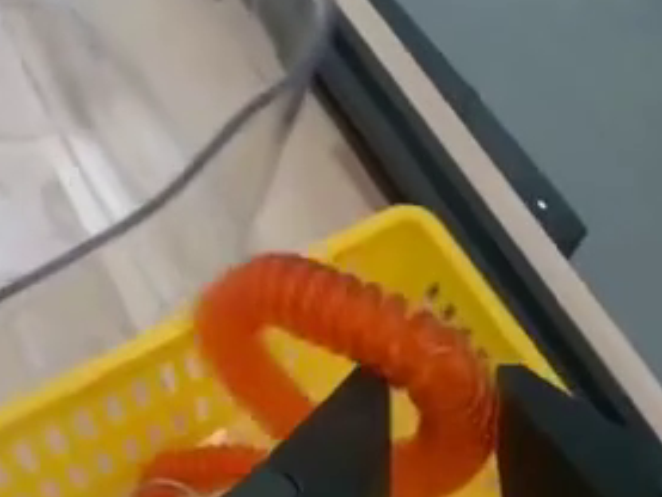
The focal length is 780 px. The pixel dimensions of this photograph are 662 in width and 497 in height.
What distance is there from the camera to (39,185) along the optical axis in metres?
0.26

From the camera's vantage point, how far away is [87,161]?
26.2cm

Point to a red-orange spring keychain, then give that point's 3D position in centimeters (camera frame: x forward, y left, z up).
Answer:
(352, 347), at (10.4, -0.3, -1.3)

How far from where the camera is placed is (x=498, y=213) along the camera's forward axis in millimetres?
259

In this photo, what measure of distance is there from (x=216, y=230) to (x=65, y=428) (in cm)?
9.5

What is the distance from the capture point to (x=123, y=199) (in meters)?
0.26

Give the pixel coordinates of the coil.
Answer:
[426,431]

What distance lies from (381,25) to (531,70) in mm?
1346

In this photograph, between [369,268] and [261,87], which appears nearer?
[369,268]

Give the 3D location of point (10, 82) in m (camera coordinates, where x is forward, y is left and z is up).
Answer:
(0.273, 0.110, 0.057)

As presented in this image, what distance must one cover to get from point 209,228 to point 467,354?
0.543 ft

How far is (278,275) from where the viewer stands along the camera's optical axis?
0.11 meters

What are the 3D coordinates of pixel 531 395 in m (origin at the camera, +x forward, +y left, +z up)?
(0.093, -0.024, -0.018)

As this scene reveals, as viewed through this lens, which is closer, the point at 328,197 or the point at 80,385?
the point at 80,385

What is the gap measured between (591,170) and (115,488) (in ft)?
4.52

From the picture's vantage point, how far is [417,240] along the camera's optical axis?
205 mm

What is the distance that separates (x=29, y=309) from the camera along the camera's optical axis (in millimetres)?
235

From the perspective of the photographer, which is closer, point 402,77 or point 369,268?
point 369,268

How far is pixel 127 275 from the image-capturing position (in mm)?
245
